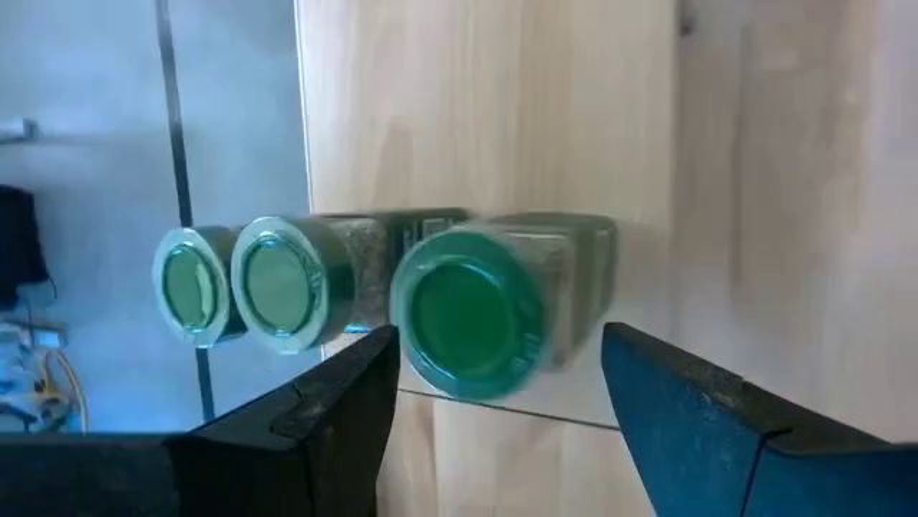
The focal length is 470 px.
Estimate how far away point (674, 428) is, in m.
0.075
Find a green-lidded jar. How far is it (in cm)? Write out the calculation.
Pixel: (192, 256)
Endpoints: (192, 229), (203, 346)
Span in the image = √((203 - 192)² + (346 - 229)²) = 118 px
True span ≈ 4.2 cm
Depth = focal length × true span / span in the image = 470 × 4.2 / 118 = 16.7 cm
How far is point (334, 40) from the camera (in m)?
0.252
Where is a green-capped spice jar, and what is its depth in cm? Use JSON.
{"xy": [313, 263], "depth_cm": 14.1}
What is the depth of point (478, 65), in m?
0.217
